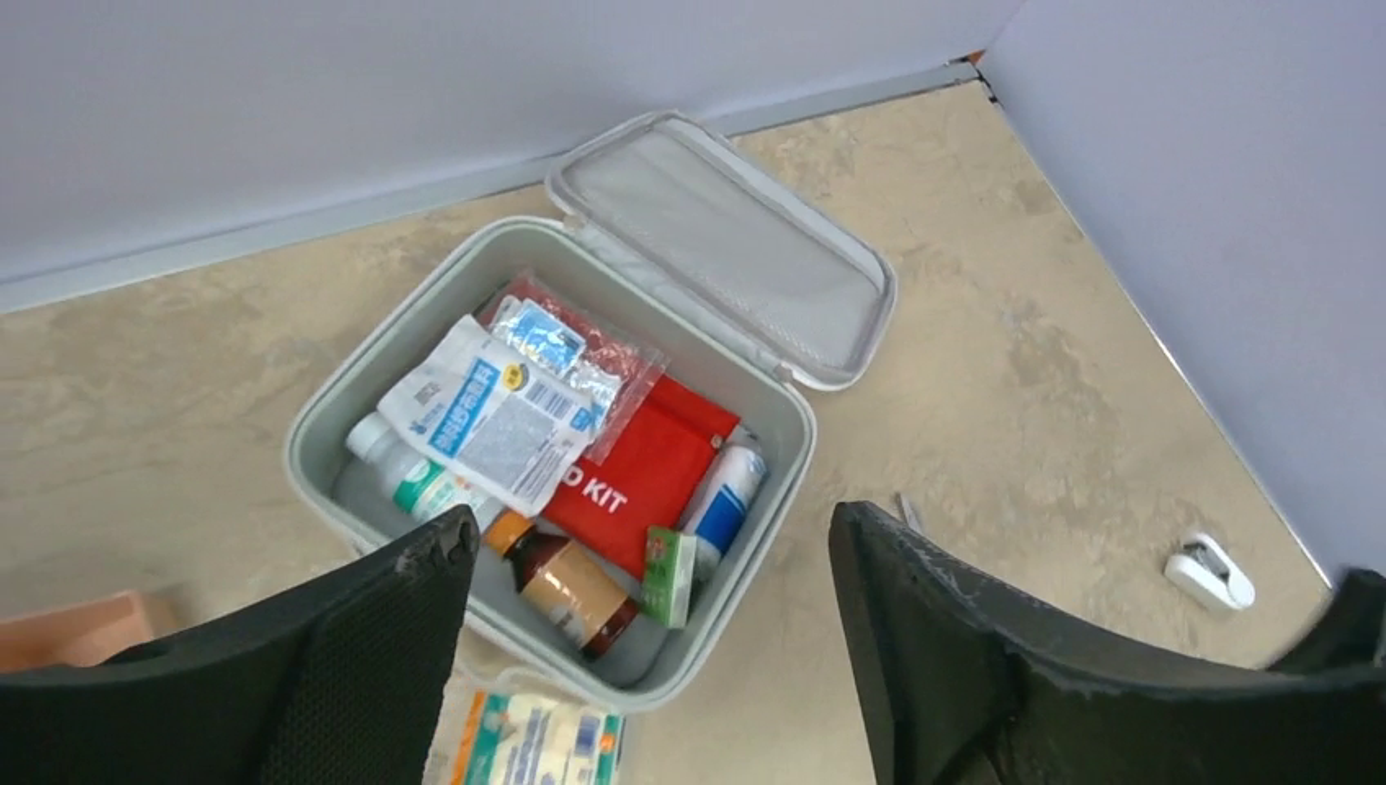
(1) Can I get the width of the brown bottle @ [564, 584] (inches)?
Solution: About 1.6in.
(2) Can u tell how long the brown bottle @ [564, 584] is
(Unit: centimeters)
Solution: About 9.9cm.
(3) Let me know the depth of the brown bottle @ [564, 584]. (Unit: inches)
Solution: About 16.0in.
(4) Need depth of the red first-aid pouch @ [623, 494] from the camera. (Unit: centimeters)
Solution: About 46.0cm.
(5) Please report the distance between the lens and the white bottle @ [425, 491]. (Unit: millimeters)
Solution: About 405mm.
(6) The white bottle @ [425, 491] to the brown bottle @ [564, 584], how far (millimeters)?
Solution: About 97mm.
